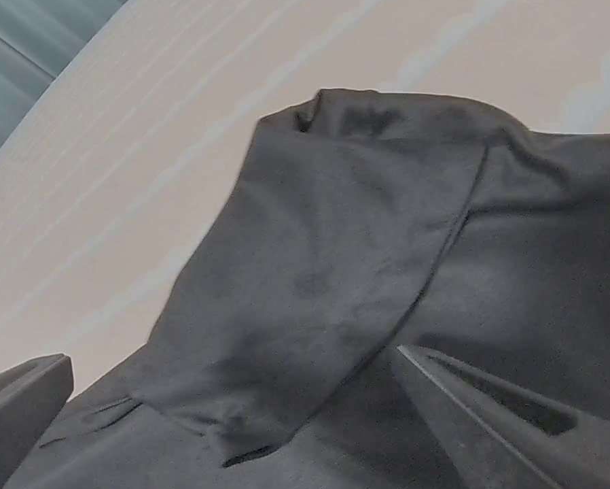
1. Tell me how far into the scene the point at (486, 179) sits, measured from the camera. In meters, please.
0.116 meters
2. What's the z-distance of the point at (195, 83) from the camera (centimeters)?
27.6 centimeters
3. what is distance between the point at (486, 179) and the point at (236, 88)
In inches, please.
7.4 inches
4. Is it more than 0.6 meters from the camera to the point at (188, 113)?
no
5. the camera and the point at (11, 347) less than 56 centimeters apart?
yes
